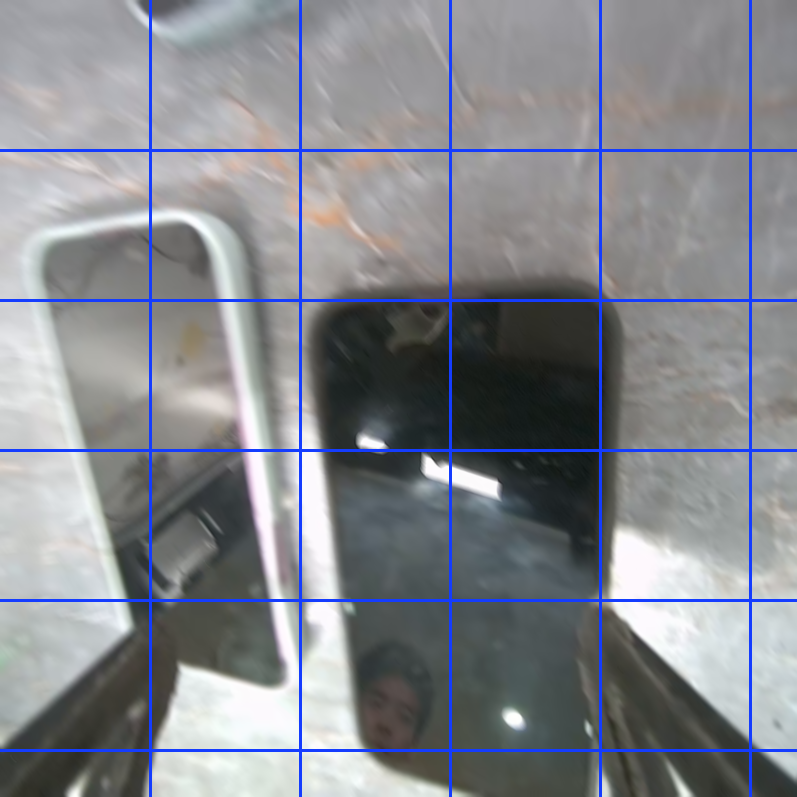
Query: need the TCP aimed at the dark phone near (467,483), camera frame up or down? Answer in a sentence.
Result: In my own camera frame, to point at the dark phone near (467,483) I have to go up.
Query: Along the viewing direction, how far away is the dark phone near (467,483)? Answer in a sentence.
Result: Measured from the camera, the dark phone near (467,483) is 4.7 inches away.
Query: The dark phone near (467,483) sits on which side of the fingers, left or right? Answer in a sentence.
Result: Measured against the claw, the dark phone near (467,483) lies right.
